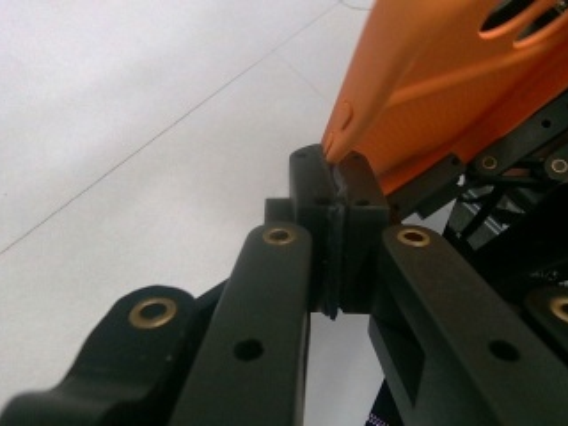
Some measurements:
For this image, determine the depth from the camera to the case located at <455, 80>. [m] 0.108
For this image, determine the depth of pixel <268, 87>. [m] 0.294
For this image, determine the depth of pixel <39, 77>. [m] 0.222
